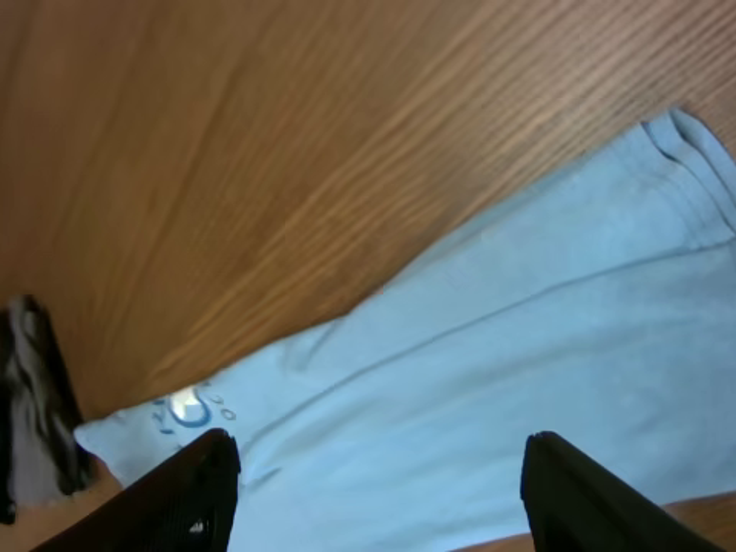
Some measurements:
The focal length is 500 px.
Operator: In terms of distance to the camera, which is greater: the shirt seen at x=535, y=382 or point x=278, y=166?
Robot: point x=278, y=166
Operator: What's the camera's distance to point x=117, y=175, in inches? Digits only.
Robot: 19.6
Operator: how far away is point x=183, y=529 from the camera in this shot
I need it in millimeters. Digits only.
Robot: 73
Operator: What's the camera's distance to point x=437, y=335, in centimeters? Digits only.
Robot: 33.5
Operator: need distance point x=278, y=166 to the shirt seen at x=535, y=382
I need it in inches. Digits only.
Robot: 9.4
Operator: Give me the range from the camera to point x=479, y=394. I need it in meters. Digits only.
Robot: 0.327
